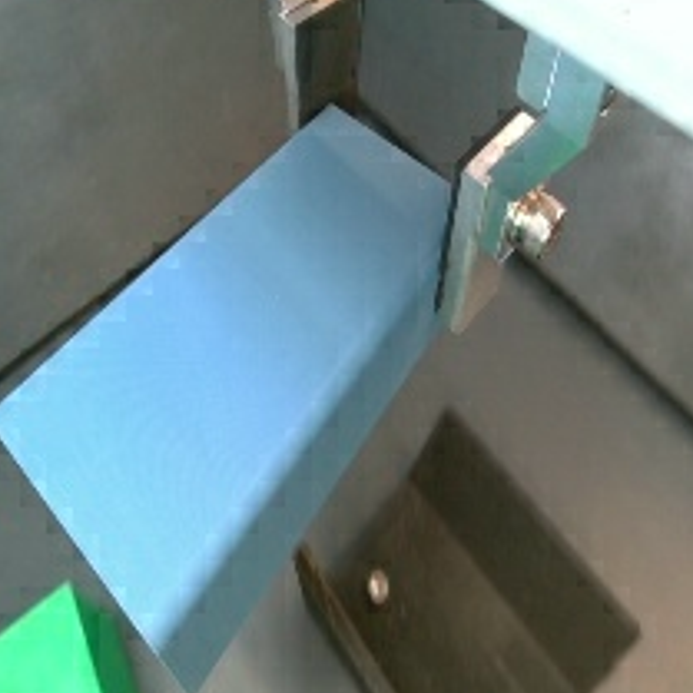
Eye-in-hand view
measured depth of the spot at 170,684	26.2 centimetres
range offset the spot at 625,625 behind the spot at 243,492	13.6 centimetres
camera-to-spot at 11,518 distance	29.6 centimetres
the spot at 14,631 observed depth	22.6 centimetres
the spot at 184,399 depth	11.1 centimetres
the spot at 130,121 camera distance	34.6 centimetres
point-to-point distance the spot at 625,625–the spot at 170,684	21.9 centimetres
